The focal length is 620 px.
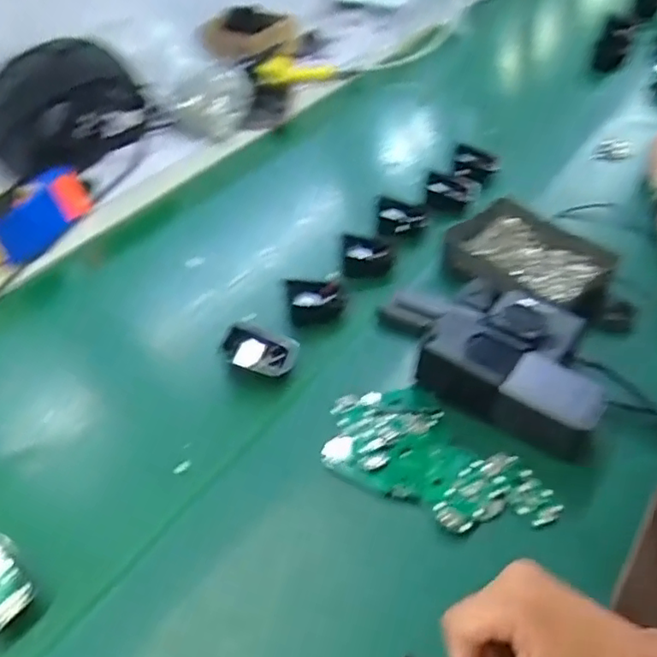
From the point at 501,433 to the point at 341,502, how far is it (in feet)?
0.51

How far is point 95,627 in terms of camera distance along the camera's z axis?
462mm

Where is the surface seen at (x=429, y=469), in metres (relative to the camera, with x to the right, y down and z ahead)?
(0.083, 0.116, 0.510)

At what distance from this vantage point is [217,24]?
1290mm

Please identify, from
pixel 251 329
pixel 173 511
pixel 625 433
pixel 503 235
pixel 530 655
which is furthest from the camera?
pixel 173 511

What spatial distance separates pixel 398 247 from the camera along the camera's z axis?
72.4 cm

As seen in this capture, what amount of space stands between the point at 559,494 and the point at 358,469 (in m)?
0.16

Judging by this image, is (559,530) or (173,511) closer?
(559,530)

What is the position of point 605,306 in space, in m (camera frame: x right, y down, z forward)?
(0.288, -0.023, 0.643)

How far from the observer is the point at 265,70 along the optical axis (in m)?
1.11

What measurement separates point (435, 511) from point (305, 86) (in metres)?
0.92

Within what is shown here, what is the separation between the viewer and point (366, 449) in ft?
1.72

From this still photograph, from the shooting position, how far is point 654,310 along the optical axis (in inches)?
25.68

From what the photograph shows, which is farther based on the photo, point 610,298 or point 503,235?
point 503,235

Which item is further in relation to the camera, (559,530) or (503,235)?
(503,235)

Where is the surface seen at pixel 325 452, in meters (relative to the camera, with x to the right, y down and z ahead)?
(-0.003, 0.105, 0.520)

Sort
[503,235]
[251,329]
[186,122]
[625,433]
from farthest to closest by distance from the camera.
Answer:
[186,122] → [503,235] → [251,329] → [625,433]

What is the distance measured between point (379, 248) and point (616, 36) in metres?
0.92

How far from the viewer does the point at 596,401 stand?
517 mm

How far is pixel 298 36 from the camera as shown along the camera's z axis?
125.5 cm

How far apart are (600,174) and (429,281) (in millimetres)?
433

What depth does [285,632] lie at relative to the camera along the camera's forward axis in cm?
48.0

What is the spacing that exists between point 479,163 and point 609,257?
240 mm
